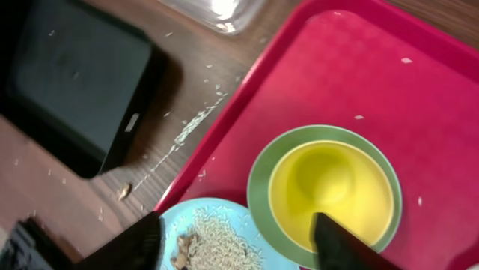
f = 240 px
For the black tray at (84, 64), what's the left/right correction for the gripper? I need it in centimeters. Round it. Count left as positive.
21
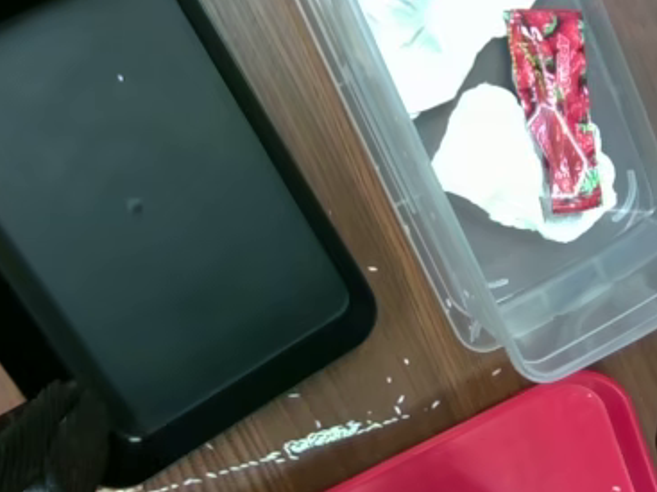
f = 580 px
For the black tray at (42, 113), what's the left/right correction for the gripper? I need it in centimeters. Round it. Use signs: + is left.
20
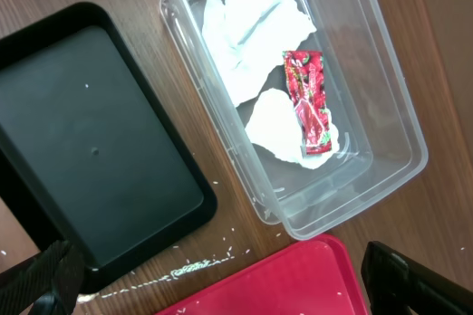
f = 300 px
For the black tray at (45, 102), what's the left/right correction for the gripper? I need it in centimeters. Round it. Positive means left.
20
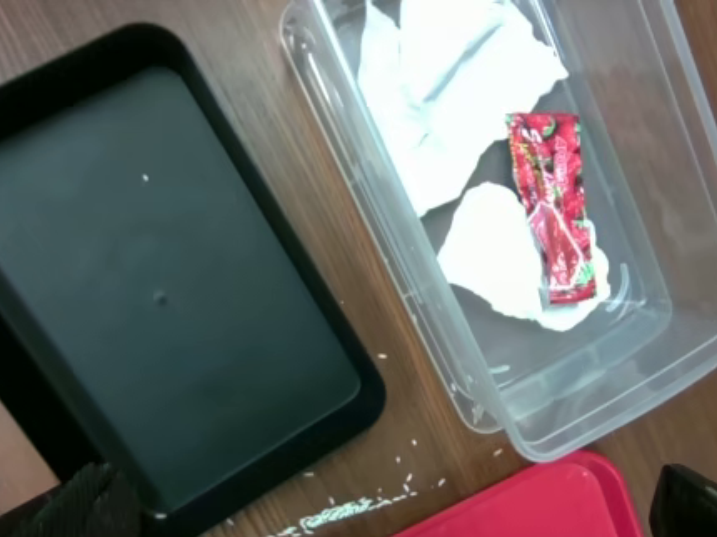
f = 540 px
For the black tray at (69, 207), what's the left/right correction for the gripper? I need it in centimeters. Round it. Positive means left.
20
